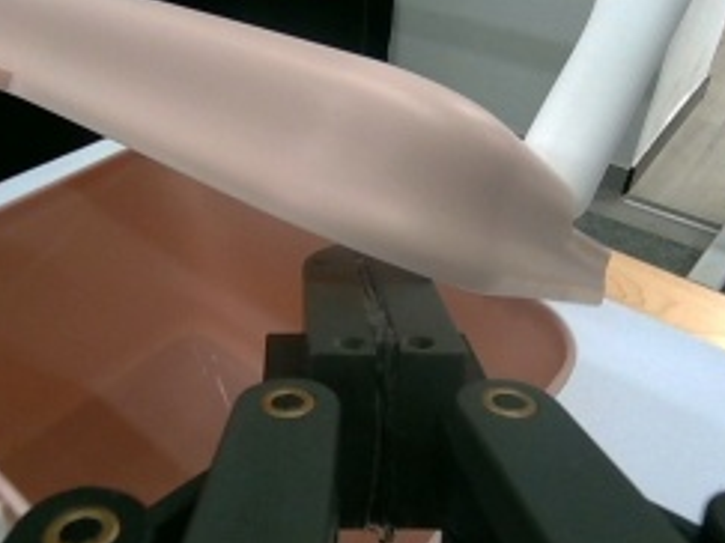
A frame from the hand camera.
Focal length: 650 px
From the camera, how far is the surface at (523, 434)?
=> 6.7 cm.
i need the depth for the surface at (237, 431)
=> 6.5 cm.
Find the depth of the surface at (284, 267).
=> 31.6 cm.
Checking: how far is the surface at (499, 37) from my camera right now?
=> 170.5 cm.
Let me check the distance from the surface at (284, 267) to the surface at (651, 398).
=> 20.9 cm.
